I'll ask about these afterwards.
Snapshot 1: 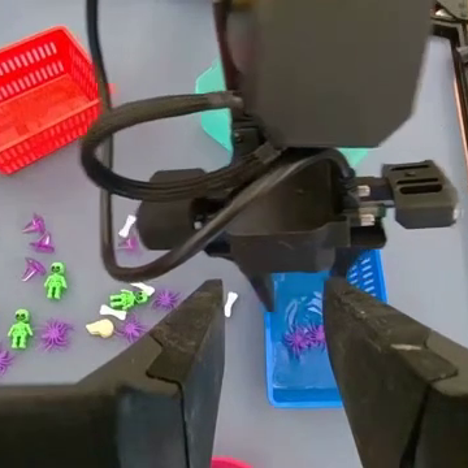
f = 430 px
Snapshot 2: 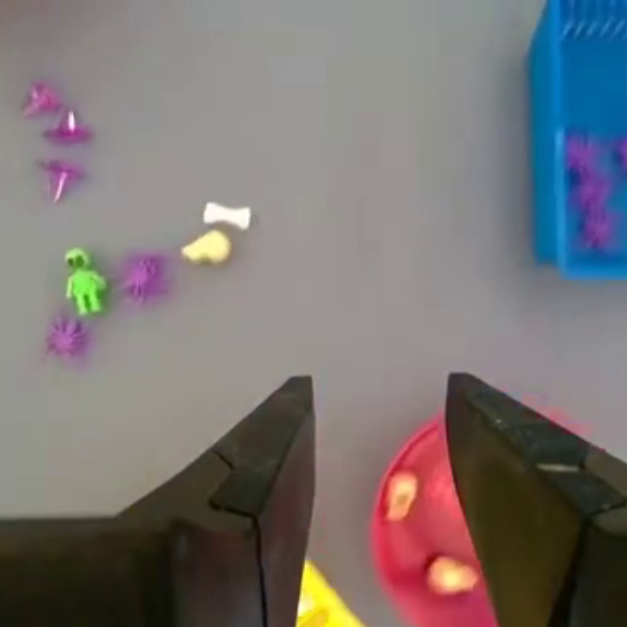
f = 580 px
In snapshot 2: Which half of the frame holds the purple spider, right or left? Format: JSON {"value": "left"}
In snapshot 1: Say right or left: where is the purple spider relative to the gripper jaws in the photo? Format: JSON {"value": "left"}
